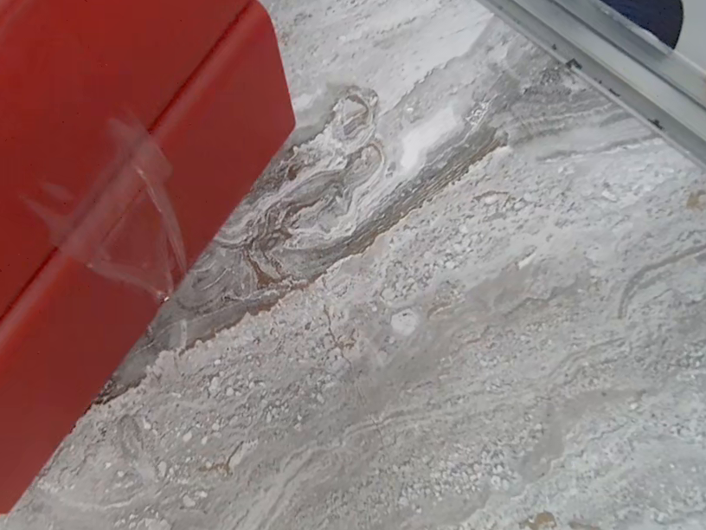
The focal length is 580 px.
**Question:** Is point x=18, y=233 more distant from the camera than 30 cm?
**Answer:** no

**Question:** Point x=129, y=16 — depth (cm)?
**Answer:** 15.6 cm

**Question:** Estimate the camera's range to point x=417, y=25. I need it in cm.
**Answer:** 30.4 cm

